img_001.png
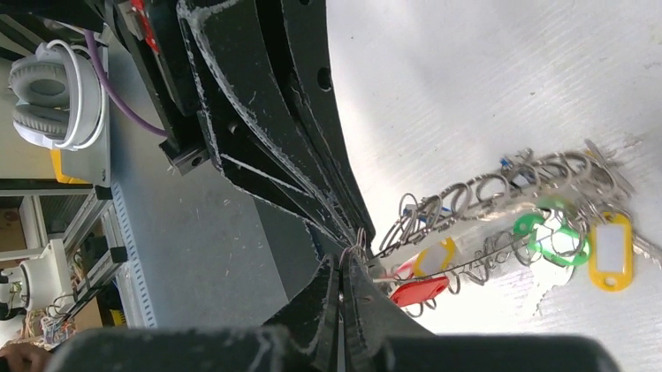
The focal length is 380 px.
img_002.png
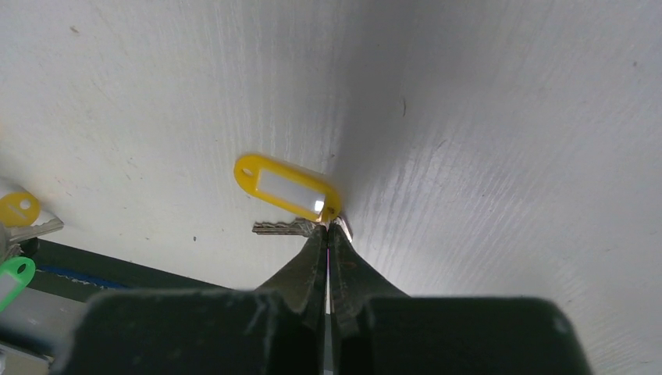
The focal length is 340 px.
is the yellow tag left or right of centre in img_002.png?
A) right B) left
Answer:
B
